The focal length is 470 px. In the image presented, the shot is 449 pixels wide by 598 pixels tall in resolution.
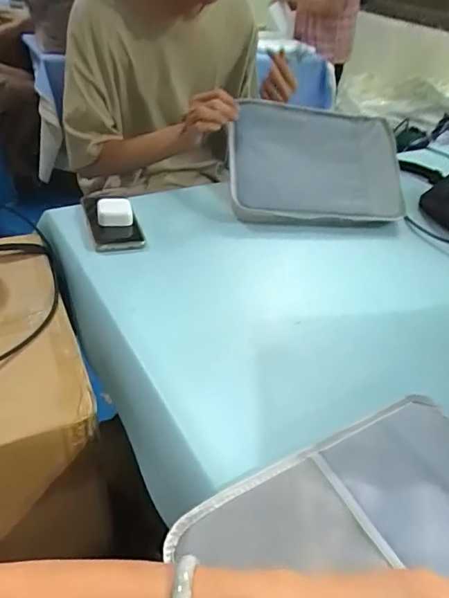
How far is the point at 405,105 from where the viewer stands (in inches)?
95.71

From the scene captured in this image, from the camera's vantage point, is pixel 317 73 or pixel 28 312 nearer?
pixel 28 312

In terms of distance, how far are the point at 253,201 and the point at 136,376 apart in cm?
43.5

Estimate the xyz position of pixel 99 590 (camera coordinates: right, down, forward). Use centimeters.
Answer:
(-7.8, 18.2, 29.2)

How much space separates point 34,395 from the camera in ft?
1.693

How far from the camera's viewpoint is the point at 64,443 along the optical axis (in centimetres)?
50.1

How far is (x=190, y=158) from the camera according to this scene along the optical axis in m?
1.131

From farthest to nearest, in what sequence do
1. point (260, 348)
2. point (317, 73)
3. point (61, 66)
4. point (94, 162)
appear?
point (317, 73), point (61, 66), point (94, 162), point (260, 348)

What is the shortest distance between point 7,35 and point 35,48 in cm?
14.7

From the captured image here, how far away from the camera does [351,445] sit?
0.436 m

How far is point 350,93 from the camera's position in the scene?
8.462 feet

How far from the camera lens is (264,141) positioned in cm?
80.0

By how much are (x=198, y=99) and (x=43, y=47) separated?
0.920 metres

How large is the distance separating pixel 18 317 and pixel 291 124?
538 mm

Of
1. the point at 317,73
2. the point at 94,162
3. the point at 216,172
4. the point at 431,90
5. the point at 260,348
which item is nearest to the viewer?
the point at 260,348

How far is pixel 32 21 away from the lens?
4.505 feet

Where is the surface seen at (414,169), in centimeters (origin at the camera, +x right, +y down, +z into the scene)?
(39.8, -27.2, 98.4)

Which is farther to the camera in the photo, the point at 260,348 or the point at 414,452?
the point at 260,348

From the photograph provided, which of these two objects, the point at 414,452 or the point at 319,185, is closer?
the point at 414,452

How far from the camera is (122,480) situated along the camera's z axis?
76.1cm

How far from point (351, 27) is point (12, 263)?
1.874m

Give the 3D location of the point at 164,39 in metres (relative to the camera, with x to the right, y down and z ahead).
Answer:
(-0.114, -0.492, 0.891)

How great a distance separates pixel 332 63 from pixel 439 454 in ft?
6.087
